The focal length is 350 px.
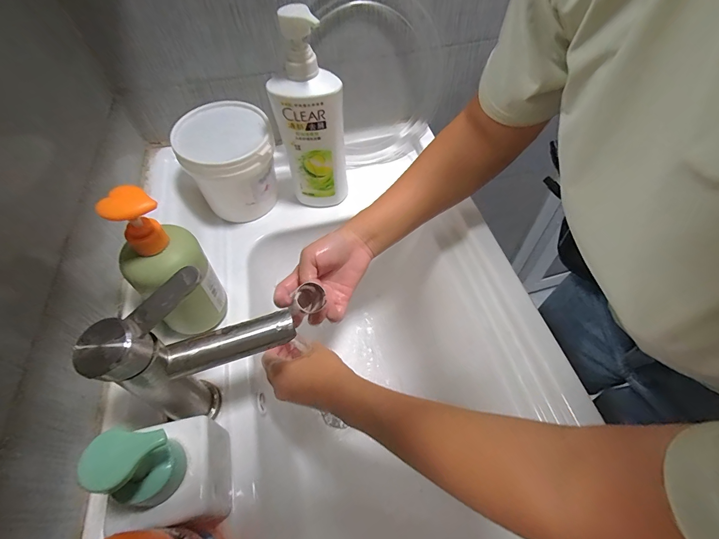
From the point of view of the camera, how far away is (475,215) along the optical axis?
503mm

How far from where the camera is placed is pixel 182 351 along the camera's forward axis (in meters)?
0.289

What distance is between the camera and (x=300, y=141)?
447 millimetres

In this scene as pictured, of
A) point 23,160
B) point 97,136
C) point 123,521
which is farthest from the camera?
point 97,136

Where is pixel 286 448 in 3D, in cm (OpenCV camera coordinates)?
(-9.3, 22.8, 44.7)

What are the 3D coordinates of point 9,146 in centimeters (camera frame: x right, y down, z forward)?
(-40.8, -14.3, 41.0)

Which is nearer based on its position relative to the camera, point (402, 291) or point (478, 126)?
point (478, 126)

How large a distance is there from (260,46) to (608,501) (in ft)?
1.911

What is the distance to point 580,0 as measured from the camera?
204 millimetres

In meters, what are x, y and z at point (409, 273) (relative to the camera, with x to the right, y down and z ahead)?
(0.083, 0.006, 0.586)

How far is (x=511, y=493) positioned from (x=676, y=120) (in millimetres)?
225

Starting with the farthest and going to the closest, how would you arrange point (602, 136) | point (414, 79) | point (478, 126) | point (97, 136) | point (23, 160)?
point (414, 79) → point (97, 136) → point (23, 160) → point (478, 126) → point (602, 136)

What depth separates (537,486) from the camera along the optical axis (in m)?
0.210

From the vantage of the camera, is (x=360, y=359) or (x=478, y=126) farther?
(x=360, y=359)

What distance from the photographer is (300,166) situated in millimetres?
483

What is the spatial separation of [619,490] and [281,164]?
56.3 cm

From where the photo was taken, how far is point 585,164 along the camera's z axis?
0.241m

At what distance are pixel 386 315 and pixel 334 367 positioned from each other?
0.746ft

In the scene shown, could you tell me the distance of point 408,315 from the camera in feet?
1.875

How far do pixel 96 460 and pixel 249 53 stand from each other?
491 millimetres

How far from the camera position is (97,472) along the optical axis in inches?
8.43

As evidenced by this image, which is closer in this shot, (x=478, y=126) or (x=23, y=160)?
(x=478, y=126)

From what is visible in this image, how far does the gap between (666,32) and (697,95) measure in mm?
36
